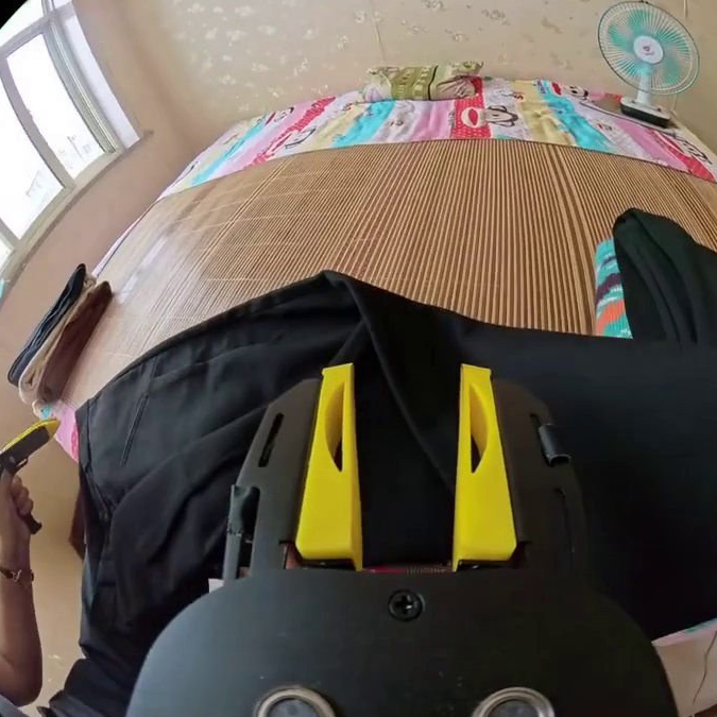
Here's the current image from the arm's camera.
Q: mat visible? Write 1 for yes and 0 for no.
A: 1
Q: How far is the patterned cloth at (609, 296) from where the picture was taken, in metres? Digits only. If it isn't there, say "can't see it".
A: 0.208
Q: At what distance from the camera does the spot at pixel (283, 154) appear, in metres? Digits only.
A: 0.747
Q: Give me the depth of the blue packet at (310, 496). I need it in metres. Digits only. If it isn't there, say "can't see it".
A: can't see it
